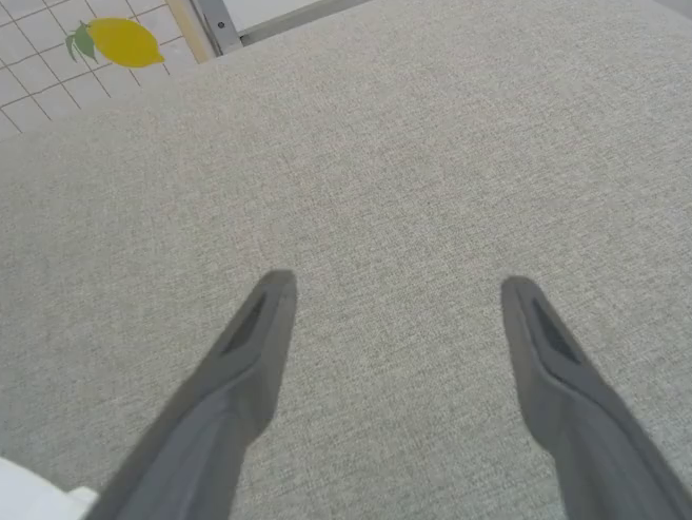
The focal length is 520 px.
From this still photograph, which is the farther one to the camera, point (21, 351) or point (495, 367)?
point (21, 351)

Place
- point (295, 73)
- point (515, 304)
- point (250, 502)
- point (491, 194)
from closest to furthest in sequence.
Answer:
point (515, 304), point (250, 502), point (491, 194), point (295, 73)

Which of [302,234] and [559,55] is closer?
[302,234]

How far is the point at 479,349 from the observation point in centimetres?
17.3

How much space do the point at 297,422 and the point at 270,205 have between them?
100mm

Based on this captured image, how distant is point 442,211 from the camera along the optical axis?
21.1 cm

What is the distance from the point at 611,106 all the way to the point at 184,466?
238mm

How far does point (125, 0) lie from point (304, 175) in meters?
0.654

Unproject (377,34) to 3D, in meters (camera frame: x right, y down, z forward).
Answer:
(0.021, -0.138, 0.311)

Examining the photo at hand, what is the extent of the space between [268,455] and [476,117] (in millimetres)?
173

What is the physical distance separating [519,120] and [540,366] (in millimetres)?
180

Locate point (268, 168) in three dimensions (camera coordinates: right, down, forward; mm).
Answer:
(-36, -44, 250)

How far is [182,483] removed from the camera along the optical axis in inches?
2.68

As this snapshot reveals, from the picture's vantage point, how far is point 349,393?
0.173 meters

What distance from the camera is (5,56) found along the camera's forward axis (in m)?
0.740

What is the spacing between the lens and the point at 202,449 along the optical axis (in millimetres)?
72

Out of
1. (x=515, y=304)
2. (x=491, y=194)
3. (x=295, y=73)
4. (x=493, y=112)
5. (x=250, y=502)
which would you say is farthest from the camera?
(x=295, y=73)

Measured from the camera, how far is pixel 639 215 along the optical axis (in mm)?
191

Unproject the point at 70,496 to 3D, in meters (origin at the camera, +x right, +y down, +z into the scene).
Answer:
(-0.087, 0.074, 0.172)

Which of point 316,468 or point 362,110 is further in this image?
point 362,110

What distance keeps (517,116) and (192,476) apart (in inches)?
8.61

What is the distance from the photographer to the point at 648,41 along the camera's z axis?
0.255m

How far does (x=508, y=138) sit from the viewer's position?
23.0 cm
